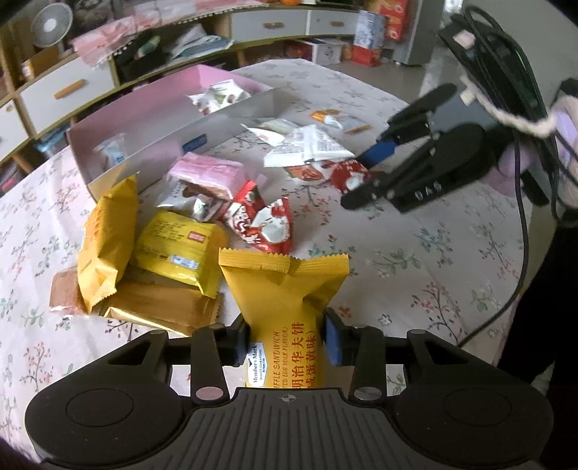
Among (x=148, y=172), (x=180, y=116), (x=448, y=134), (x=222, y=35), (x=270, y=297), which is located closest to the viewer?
(x=270, y=297)

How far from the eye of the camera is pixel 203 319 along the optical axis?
7.07 inches

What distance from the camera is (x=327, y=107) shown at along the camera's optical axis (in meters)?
0.373

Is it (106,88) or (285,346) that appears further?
(106,88)

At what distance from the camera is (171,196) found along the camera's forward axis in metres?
0.226

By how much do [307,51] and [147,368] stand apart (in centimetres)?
171.7

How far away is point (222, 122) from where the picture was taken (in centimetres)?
27.8

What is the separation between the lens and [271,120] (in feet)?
1.042

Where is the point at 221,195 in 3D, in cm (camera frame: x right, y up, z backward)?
(-6.1, 4.9, -23.5)

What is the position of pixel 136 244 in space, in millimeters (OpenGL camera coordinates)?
(-127, 4, -198)

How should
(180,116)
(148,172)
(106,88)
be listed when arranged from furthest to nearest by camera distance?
1. (106,88)
2. (180,116)
3. (148,172)

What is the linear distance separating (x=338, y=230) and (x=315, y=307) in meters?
0.125

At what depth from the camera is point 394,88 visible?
1306 mm

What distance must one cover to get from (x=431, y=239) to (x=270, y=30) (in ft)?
4.355

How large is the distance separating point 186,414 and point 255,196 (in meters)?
0.181

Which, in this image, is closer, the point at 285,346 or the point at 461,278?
the point at 285,346

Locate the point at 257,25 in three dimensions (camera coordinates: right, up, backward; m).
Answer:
(-0.151, 1.049, -0.937)

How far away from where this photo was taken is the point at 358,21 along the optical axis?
4.037 feet

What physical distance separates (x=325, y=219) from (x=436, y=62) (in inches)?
109.86

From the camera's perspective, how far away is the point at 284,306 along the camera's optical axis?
0.374ft

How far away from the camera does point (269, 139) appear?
28.4 cm

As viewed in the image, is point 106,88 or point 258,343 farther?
point 106,88

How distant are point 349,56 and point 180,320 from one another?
6.224ft
